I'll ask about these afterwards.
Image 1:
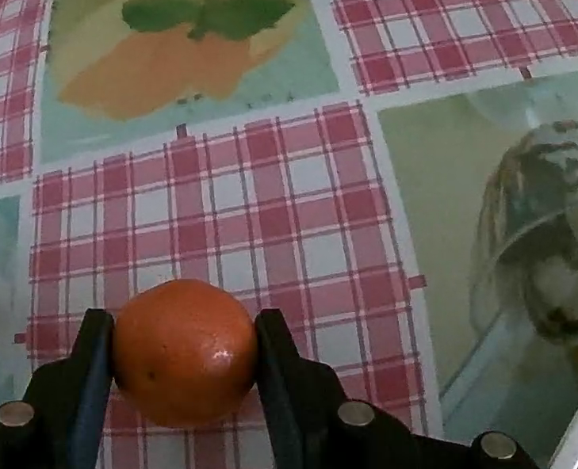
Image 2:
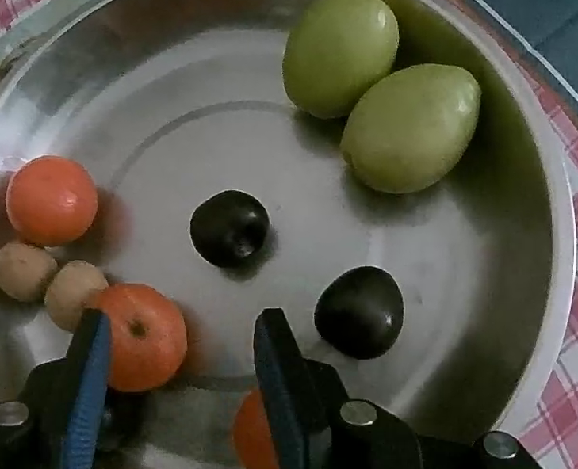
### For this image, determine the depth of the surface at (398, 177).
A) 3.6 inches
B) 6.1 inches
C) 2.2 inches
B) 6.1 inches

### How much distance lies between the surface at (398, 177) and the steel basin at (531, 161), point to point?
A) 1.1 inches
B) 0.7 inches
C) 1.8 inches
C) 1.8 inches

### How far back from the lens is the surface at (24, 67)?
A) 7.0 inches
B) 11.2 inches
A) 7.0 inches

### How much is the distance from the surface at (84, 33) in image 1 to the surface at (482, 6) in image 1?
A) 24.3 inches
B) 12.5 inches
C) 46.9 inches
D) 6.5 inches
D) 6.5 inches

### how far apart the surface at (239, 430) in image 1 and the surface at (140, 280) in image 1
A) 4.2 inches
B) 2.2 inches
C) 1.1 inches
B) 2.2 inches

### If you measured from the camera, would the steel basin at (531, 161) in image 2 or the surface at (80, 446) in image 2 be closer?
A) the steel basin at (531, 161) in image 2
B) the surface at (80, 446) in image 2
B) the surface at (80, 446) in image 2

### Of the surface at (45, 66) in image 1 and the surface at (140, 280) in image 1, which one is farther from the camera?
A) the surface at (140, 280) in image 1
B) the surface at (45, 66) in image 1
B) the surface at (45, 66) in image 1

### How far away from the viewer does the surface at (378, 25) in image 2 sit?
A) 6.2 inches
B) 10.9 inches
A) 6.2 inches

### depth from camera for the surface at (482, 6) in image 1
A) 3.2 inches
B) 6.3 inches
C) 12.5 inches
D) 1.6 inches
B) 6.3 inches

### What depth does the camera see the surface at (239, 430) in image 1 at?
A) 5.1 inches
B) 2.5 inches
A) 5.1 inches

